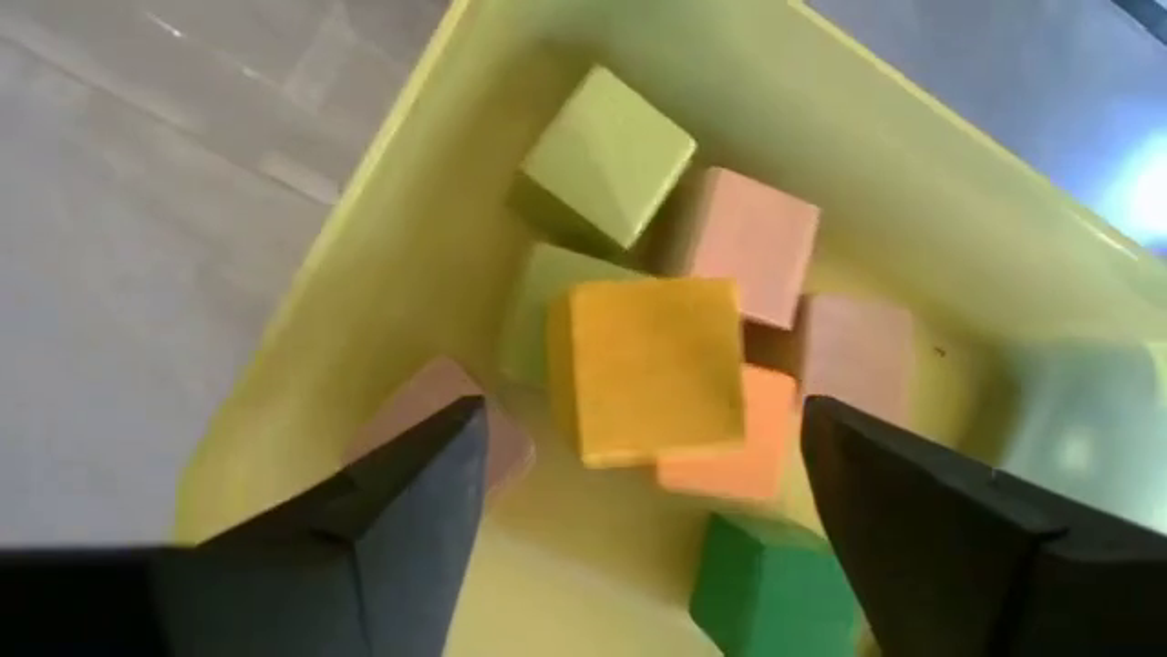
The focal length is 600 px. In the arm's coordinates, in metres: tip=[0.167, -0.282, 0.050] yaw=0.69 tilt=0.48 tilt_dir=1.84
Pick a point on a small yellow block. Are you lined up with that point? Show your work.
Small yellow block: pixel (642, 334)
Spot straight below the gripper: (639, 431)
Error right in the image ~ -0.002 m
Error up in the image ~ 0.017 m
Image right, in the arm's axes = (cos(yaw), sin(yaw)) = (cos(0.69), sin(0.69)) = (0.771, 0.637)
Image up, in the arm's axes = (-sin(yaw), cos(yaw)) = (-0.637, 0.771)
Move = error right * image right + error up * image up = -0.002 * (0.771, 0.637) + 0.017 * (-0.637, 0.771) = (-0.012, 0.012) m
Goal = tip + move = (0.167, -0.282) + (-0.012, 0.012) = (0.155, -0.270) m
Length of the move = sqrt((-0.012)**2 + 0.012**2) = 0.017 m
Lined up (within 0.02 m)? 0.017 < 0.02, so yes
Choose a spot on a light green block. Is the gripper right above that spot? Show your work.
Light green block: pixel (606, 163)
Spot straight below the gripper: (639, 431)
Error right in the image ~ -0.002 m
Error up in the image ~ 0.055 m
Image right, in the arm's axes = (cos(yaw), sin(yaw)) = (cos(0.69), sin(0.69)) = (0.771, 0.637)
Image up, in the arm's axes = (-sin(yaw), cos(yaw)) = (-0.637, 0.771)
Move = error right * image right + error up * image up = -0.002 * (0.771, 0.637) + 0.055 * (-0.637, 0.771) = (-0.037, 0.041) m
Goal = tip + move = (0.167, -0.282) + (-0.037, 0.041) = (0.130, -0.241) m
Length of the move = sqrt((-0.037)**2 + 0.041**2) = 0.055 m
Lined up (within 0.02 m)? 0.055 >= 0.02, so no
